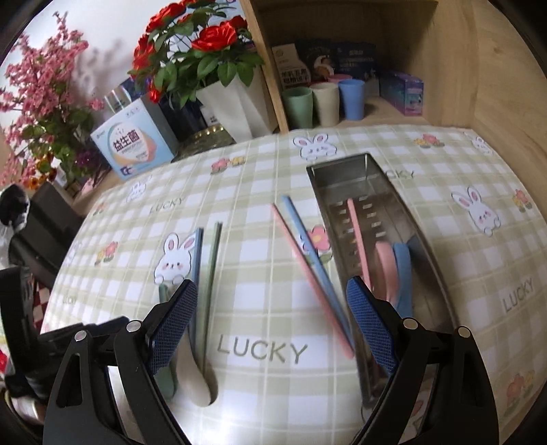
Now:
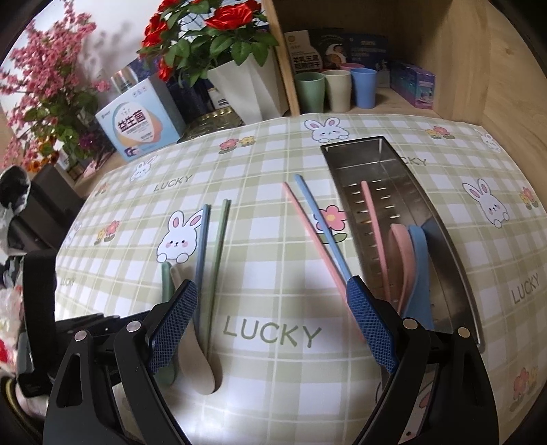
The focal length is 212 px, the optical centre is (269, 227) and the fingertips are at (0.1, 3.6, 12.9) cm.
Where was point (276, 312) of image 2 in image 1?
[265, 330]
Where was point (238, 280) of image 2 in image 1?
[230, 301]
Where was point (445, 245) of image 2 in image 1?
[427, 262]
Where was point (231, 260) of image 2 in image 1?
[223, 282]
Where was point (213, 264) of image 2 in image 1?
[206, 286]
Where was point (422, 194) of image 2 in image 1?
[405, 211]
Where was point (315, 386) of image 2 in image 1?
[303, 399]
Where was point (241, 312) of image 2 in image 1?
[233, 331]
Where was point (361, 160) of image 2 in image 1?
[347, 177]
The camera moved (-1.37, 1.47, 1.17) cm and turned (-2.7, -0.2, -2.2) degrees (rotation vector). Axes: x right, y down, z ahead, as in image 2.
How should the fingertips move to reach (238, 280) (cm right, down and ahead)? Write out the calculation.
Match in image 1: (230, 301)
Lens distortion: small
Without the rotation = (230, 301) rotated by (2.7, 0.2, 2.2) degrees = (229, 288)
Disparity in x = 229 − 238 = -9 px, too small to triangulate
Estimated depth ≈ 22.0 cm
Right of the camera ≈ -3.4 cm
Down from the camera ≈ 5.6 cm
Offset = (right, down, depth) − fingertips = (-3.4, 5.6, 22.0) − (0.1, 3.6, 12.9) = (-3.5, 2.0, 9.1) cm
Would closing now pinch that exact spot? no
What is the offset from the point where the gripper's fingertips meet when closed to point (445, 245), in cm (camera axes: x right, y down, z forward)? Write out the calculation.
Match in image 1: (427, 262)
Lens distortion: too large to triangulate
Estimated depth ≈ 14.3 cm
Right of the camera ≈ 16.0 cm
Down from the camera ≈ 1.6 cm
Offset = (right, down, depth) − fingertips = (16.0, 1.6, 14.3) − (0.1, 3.6, 12.9) = (15.9, -2.0, 1.4) cm
Would closing now pinch that exact spot? no
